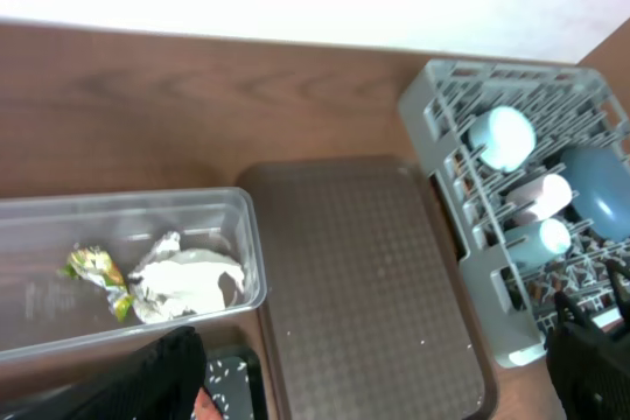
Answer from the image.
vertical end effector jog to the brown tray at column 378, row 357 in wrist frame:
down: 31.9 centimetres
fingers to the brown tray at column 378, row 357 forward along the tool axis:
29.0 centimetres
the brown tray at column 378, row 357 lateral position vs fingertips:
right: 0.8 centimetres
